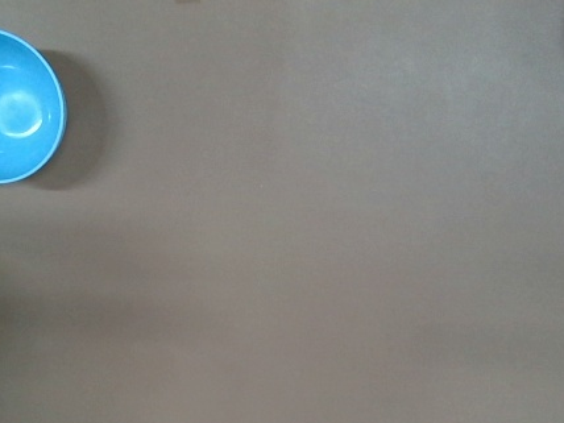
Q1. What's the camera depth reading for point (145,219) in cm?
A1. 52.2 cm.

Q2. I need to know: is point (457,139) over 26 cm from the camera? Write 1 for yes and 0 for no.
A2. 1

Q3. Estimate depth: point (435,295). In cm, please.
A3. 56.1 cm.

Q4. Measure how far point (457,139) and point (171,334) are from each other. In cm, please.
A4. 36.0 cm.

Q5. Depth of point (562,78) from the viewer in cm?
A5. 54.0 cm.

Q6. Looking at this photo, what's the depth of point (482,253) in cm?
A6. 55.9 cm.

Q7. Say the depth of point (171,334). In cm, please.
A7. 54.1 cm.

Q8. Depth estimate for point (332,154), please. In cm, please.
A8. 53.0 cm.

